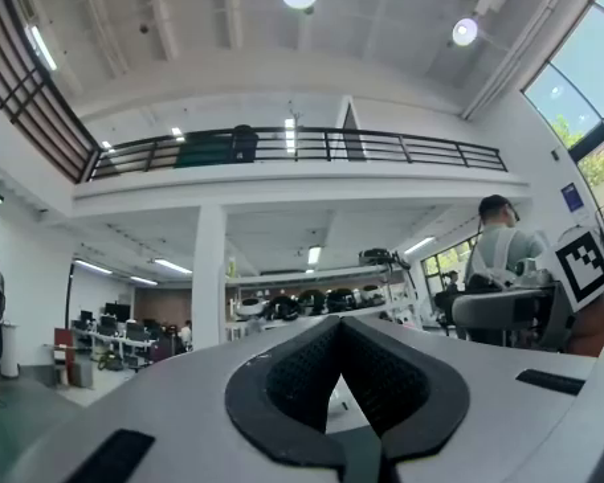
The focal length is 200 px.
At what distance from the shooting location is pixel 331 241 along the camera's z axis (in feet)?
15.416

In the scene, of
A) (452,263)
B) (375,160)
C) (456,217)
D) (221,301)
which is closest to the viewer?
(221,301)

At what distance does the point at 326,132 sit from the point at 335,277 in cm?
233.2

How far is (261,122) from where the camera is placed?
578.1 centimetres

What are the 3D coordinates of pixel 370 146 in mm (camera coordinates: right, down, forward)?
(1156, -1661, 3085)

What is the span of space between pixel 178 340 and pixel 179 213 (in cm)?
642.5

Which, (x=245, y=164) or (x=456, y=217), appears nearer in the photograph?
(x=245, y=164)

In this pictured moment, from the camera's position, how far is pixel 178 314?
285.93 inches

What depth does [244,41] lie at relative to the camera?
357.4 cm

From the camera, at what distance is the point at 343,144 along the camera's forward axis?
10.297ft

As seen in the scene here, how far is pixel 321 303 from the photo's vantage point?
2163 millimetres

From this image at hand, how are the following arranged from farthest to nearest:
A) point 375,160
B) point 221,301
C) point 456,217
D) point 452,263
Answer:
point 452,263, point 456,217, point 375,160, point 221,301

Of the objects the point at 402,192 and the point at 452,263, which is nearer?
the point at 402,192

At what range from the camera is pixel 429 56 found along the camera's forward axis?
10.487 feet

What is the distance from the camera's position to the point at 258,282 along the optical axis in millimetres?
2305

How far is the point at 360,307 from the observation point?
2.207m

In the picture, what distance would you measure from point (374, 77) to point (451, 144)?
2475mm

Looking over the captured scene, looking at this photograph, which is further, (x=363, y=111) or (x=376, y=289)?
(x=363, y=111)

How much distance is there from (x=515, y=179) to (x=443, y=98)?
2889mm

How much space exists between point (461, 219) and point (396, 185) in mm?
3516

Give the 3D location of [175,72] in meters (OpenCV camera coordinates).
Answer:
(-3.119, -3.738, 3.406)

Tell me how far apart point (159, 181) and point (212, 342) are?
2044 mm

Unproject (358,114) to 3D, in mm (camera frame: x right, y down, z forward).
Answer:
(1108, -2653, 3545)
